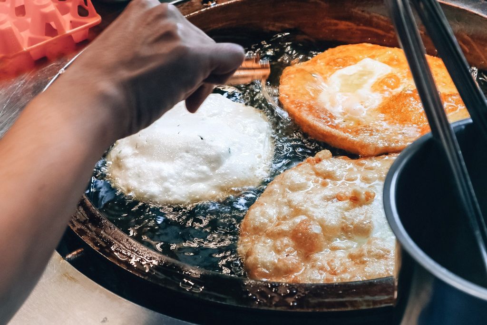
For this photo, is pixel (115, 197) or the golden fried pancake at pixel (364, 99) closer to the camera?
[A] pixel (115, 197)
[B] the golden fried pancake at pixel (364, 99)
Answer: A
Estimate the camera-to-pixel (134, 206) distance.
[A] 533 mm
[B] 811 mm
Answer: A
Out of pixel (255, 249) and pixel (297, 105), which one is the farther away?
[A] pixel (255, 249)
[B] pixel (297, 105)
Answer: B
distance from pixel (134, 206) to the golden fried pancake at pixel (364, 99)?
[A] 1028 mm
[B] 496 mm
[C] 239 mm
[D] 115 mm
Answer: C
